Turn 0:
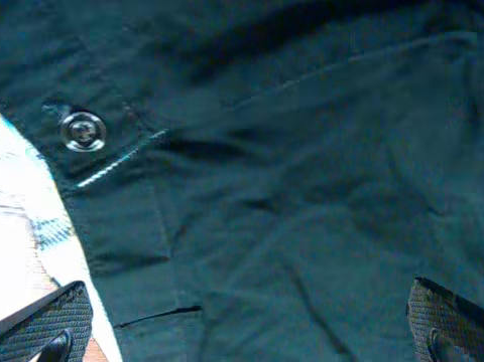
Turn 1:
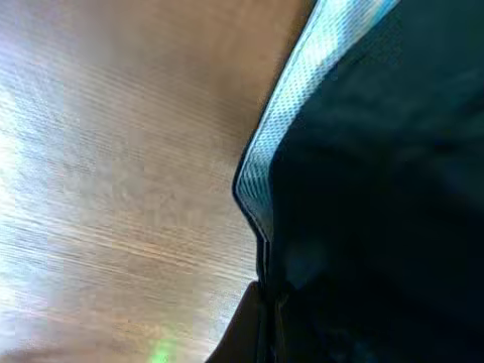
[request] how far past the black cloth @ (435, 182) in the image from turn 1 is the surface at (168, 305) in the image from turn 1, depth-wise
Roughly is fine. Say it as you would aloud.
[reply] Four centimetres.
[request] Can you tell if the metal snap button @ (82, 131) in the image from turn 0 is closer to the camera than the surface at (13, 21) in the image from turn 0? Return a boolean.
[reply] False
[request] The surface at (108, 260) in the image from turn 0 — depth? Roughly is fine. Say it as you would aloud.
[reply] Seventeen centimetres.
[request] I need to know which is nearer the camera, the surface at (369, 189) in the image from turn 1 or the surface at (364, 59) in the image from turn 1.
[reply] The surface at (364, 59) in the image from turn 1.
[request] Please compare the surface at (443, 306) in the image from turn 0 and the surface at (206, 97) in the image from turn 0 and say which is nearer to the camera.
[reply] The surface at (443, 306) in the image from turn 0.
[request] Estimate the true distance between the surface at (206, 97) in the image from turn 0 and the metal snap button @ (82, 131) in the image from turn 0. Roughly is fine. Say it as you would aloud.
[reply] Five centimetres.
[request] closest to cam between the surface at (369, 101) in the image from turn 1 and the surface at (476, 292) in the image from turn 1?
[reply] The surface at (369, 101) in the image from turn 1.
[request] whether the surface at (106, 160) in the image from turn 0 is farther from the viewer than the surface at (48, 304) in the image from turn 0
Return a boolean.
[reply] True
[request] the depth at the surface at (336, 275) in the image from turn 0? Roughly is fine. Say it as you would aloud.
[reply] Twenty centimetres.
